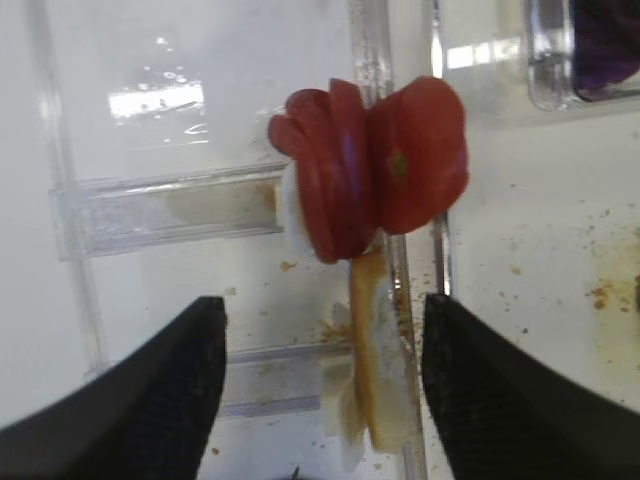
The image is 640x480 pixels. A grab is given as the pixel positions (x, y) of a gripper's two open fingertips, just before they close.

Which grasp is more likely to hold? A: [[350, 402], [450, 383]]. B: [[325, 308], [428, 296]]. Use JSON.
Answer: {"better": "B", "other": "off_balance"}

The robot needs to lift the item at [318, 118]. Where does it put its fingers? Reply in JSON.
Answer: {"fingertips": [[262, 197], [454, 216]]}

